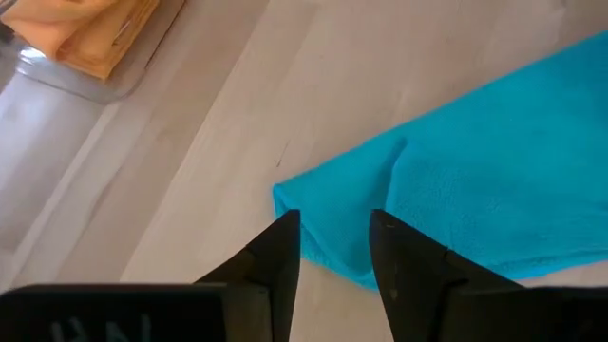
> In terms of distance from the camera, by what margin does the point at (x=472, y=88) exceed the point at (x=284, y=298)?
a: 305 millimetres
b: 157 millimetres
c: 81 millimetres
b
> Estimate the distance between the camera and the point at (x=538, y=35).
a: 82 millimetres
b: 138 millimetres
c: 233 millimetres
c
> How far apart are the point at (x=442, y=50) and the point at (x=36, y=110) in real space, point to point?
a: 165 millimetres
b: 361 millimetres
c: 789 millimetres
d: 1725 millimetres
b
